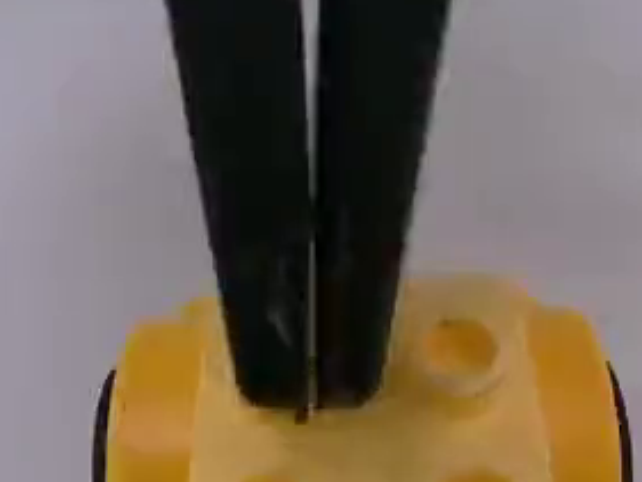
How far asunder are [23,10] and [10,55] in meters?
0.019

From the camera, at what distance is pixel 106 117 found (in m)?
0.187

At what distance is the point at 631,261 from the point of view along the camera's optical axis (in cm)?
15.2

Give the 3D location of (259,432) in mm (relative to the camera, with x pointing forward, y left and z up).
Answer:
(82, 6, -18)

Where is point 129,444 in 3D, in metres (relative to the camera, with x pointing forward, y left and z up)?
(0.096, 0.020, -0.022)

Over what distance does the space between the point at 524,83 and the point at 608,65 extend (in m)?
0.020

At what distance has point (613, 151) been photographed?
17.2 cm

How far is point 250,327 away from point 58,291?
92 mm

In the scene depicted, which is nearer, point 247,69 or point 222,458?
point 247,69

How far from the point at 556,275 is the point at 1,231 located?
9.8 centimetres

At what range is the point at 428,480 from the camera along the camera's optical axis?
3.04 inches

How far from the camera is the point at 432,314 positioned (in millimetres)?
90

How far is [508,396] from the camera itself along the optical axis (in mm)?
84

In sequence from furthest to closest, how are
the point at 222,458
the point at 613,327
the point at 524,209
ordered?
the point at 524,209 > the point at 613,327 > the point at 222,458

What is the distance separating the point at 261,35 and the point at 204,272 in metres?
0.099

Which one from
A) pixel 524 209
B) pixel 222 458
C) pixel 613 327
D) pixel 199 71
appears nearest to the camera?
pixel 199 71

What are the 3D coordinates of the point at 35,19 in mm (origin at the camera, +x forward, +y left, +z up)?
(215, 65, 50)

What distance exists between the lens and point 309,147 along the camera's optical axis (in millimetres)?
62

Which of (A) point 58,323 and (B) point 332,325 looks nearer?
(B) point 332,325

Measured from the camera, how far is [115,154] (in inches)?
7.03

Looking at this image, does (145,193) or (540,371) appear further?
(145,193)

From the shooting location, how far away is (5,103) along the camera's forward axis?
0.631 ft

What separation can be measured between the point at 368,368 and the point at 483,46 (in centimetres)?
13.7
